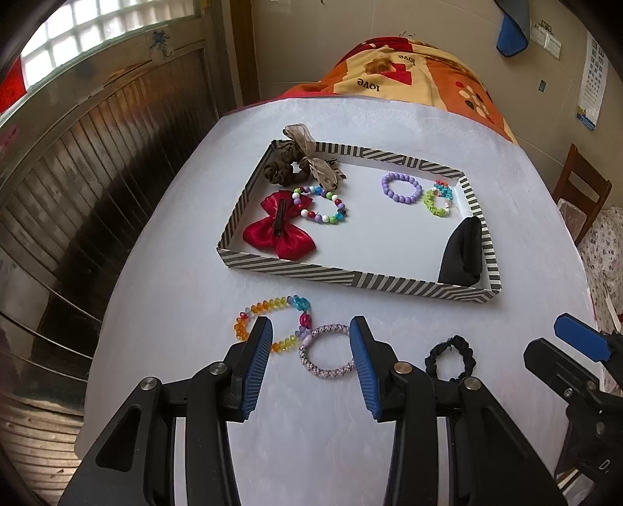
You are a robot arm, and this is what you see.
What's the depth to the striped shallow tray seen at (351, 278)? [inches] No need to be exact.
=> approx. 9 in
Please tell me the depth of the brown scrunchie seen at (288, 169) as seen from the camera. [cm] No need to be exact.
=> approx. 31 cm
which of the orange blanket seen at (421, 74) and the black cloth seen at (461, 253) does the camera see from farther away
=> the orange blanket
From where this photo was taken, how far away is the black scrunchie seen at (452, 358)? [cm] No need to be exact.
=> approx. 21 cm
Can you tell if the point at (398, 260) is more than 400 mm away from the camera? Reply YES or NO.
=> NO
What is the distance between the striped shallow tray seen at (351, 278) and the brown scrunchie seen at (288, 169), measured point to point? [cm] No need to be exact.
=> approx. 18 cm
